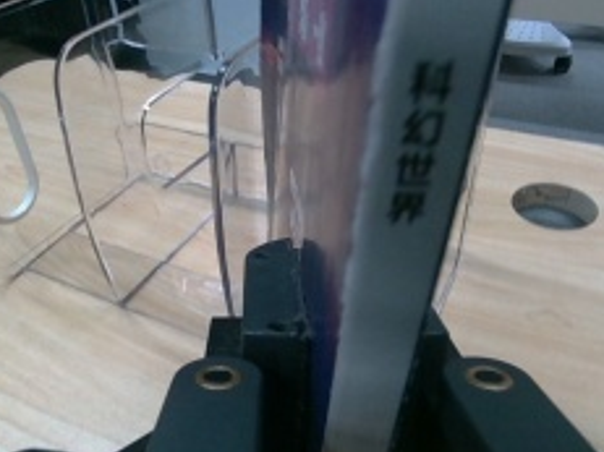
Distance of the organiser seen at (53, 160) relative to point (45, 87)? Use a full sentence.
The estimated distance from the organiser seen at (53, 160) to point (45, 87) is 0.045m.
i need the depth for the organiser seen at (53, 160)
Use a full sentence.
The organiser seen at (53, 160) has a depth from the camera of 0.343m.
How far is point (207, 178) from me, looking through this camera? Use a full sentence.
Looking through the camera, point (207, 178) is about 0.407m away.
